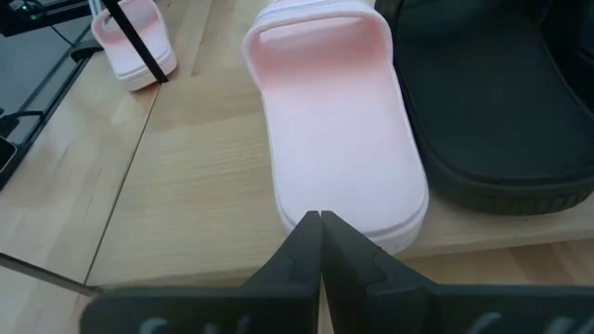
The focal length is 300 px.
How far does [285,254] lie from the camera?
2.81 inches

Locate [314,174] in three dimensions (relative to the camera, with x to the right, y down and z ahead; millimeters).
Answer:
(10, 1, 159)

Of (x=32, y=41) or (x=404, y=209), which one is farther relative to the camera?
(x=32, y=41)

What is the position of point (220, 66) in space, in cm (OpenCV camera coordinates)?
(-9.7, -13.8, 39.3)

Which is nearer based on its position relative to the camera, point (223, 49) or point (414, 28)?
point (414, 28)

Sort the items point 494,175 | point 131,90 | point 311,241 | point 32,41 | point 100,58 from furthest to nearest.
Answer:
1. point 32,41
2. point 100,58
3. point 131,90
4. point 494,175
5. point 311,241

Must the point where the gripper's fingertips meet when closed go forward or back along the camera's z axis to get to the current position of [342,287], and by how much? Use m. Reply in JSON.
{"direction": "back", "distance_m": 0.032}

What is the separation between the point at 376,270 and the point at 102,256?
0.618 feet

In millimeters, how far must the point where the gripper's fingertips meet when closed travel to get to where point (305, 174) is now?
54

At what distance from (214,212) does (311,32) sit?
13.8 centimetres

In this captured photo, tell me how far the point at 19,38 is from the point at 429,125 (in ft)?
2.645

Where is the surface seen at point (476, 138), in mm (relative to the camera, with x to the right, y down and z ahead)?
(90, -17, 150)

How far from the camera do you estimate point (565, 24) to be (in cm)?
18.2

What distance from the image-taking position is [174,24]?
0.502m

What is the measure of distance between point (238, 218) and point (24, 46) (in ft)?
2.200

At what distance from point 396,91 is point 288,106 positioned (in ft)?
0.224

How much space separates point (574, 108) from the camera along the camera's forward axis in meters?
0.151

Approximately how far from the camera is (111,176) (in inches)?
12.03

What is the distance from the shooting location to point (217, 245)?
0.178 meters

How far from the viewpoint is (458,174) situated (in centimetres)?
13.9

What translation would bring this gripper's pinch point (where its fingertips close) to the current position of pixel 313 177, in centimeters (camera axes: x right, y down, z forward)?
(-0.1, -1.6, 4.9)

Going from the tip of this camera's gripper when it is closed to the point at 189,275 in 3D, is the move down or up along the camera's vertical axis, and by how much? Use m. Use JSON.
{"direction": "down", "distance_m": 0.040}

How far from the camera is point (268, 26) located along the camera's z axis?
20.5 cm

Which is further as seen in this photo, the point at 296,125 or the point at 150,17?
the point at 150,17

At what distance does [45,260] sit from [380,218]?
28.6 centimetres

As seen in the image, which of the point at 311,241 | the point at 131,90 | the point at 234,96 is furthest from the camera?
the point at 131,90

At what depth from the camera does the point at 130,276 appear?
176mm
